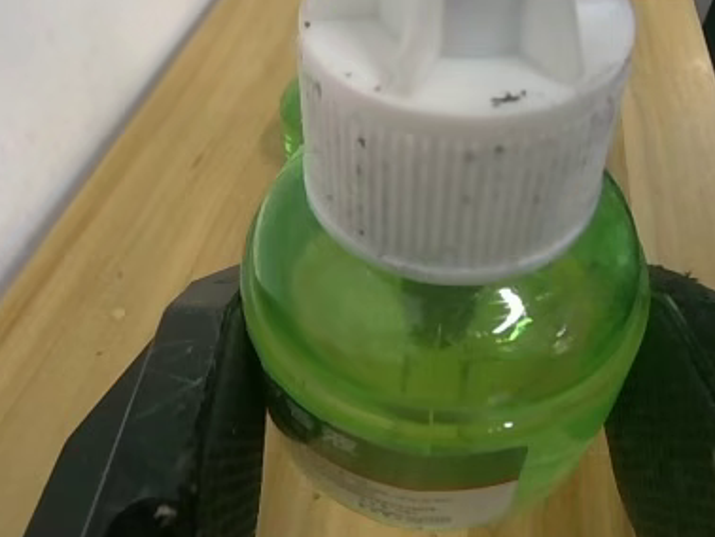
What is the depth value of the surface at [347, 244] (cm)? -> The depth is 6.3cm.
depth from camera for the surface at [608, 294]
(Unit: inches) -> It's roughly 2.7in from the lens.
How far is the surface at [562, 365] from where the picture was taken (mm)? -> About 67mm.
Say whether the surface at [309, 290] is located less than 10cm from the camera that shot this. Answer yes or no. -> Yes.
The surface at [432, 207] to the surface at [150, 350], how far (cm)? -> approx 3.2cm
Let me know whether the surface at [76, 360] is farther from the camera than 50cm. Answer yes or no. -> No.
